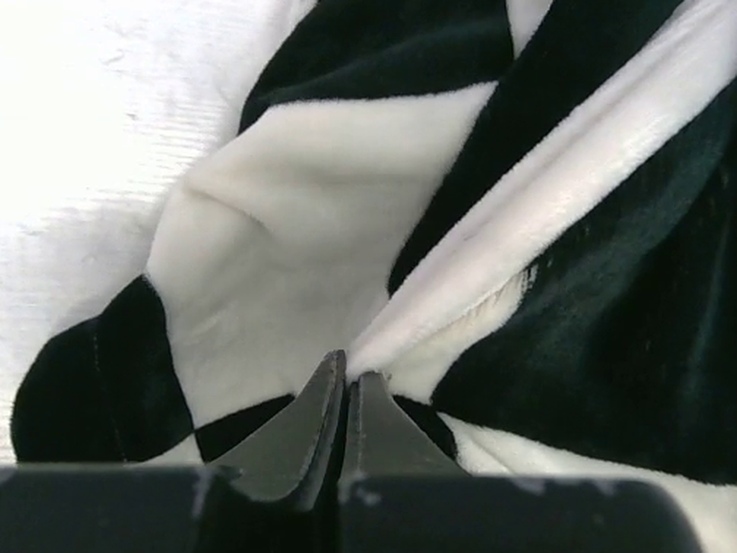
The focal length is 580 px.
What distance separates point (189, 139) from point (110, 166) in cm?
3.5

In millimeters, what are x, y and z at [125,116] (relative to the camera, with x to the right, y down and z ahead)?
(-103, -67, 245)

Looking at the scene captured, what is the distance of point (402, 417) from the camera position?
0.318 feet

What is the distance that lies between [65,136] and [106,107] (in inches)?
0.80

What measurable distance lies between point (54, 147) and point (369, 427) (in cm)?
20.8

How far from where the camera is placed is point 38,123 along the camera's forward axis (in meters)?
0.23

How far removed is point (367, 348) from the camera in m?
0.14

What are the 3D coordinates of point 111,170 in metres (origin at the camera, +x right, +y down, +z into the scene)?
(-0.109, -0.045, 0.245)

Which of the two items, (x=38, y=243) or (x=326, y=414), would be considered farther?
(x=38, y=243)

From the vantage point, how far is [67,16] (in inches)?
9.19

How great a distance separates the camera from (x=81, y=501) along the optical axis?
0.03 m

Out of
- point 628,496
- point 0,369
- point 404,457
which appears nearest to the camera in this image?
point 628,496

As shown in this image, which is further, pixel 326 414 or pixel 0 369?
pixel 0 369

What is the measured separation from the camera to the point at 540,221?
0.14 meters

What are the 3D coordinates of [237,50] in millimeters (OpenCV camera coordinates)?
(-58, -100, 259)

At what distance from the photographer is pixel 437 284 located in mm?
140

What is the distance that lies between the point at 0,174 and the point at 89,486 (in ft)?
0.80

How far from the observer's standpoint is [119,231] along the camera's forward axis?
9.80 inches

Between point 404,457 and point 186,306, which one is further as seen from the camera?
point 186,306

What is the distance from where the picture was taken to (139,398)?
0.24 meters

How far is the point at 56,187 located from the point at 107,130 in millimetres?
32

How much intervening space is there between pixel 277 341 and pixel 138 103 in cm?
11.7

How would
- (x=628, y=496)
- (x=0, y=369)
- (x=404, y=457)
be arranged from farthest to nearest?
(x=0, y=369) > (x=404, y=457) > (x=628, y=496)
